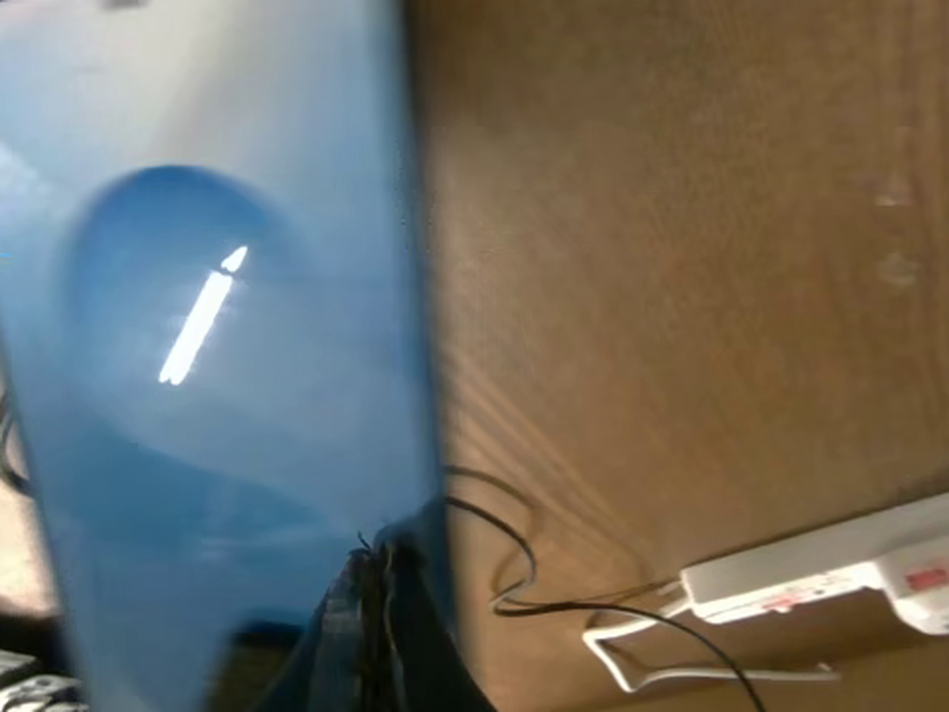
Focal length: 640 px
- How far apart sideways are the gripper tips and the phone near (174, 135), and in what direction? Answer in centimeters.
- Approximately 5.1 cm to the left.
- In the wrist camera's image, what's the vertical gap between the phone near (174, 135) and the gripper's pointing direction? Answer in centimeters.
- Target offset 5.3 cm up.
